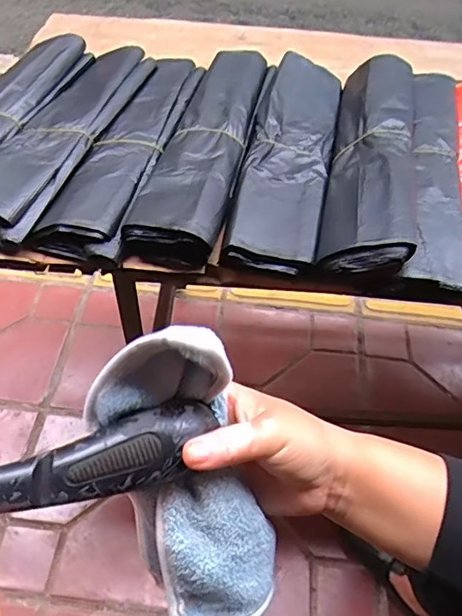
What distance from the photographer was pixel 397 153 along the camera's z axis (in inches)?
19.35

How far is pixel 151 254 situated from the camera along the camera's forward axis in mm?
468

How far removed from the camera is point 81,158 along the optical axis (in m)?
0.528

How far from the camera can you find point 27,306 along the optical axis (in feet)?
3.613

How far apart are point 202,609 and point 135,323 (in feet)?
1.023

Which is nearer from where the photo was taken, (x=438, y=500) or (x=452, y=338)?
(x=438, y=500)

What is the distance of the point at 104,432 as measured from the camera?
0.990 feet

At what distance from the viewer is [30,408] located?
96.2 centimetres

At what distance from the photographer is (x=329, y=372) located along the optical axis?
3.530 feet

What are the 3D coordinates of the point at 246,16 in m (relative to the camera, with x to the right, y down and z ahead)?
(0.066, -1.199, 2.064)

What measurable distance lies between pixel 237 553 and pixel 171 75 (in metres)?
0.558

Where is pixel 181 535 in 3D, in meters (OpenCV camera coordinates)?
(-0.031, 0.143, 0.317)

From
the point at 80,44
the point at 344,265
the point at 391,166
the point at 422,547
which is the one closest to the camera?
the point at 422,547

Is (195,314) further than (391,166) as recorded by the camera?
Yes

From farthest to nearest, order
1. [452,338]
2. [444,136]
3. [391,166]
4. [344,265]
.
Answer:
[452,338], [444,136], [391,166], [344,265]

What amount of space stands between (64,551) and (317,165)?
0.704 metres

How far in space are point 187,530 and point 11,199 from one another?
0.334m

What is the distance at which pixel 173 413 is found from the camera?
12.20 inches

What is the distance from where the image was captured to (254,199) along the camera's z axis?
1.584ft

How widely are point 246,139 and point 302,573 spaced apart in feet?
2.215

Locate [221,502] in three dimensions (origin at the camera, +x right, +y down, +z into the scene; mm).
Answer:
(-6, 124, 322)

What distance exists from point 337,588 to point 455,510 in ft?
1.870

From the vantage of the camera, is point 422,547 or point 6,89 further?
point 6,89
